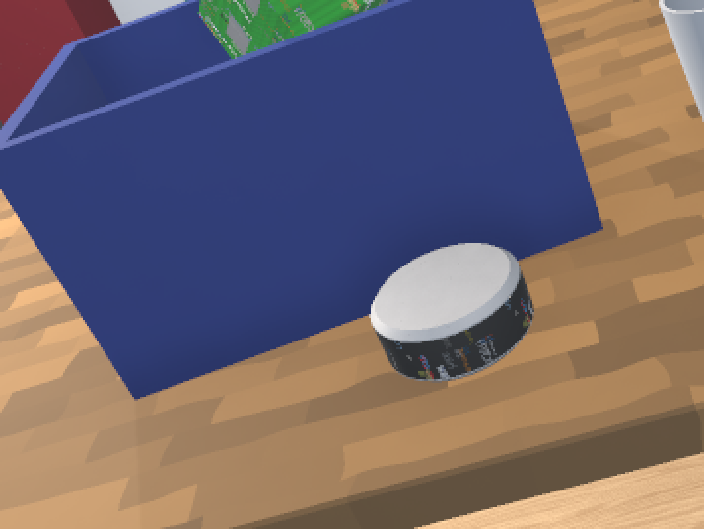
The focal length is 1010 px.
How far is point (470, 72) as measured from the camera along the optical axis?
540 mm

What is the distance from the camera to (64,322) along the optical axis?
76.7 cm

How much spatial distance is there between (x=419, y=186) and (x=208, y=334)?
0.154 metres

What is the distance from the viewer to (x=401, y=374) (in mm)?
540

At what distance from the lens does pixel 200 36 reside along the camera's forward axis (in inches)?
28.31

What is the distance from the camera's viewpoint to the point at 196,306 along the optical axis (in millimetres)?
605

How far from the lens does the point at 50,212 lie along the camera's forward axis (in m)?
0.574

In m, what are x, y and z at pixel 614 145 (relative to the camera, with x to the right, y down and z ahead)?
(0.180, -0.082, 0.673)

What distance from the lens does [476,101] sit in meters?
0.548

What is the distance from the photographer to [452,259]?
0.557m

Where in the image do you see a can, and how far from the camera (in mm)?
[452,312], 512 mm

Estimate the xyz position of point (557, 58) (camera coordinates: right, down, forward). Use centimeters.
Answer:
(17.6, -17.8, 84.4)
